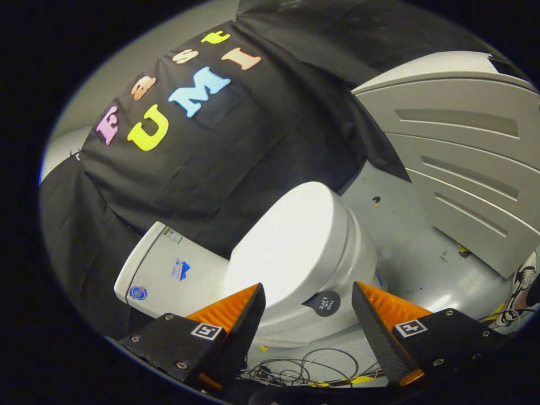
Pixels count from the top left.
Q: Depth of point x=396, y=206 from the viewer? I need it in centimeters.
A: 67.5 cm.
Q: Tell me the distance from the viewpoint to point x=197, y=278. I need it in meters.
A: Maybe 0.492 m.
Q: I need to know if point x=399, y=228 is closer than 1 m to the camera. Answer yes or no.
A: Yes.
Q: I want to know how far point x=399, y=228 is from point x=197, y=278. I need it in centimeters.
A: Straight line: 78.0 cm.
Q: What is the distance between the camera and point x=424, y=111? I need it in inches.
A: 5.9 in from the camera.
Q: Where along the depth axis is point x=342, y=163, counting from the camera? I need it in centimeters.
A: The depth is 118.0 cm.
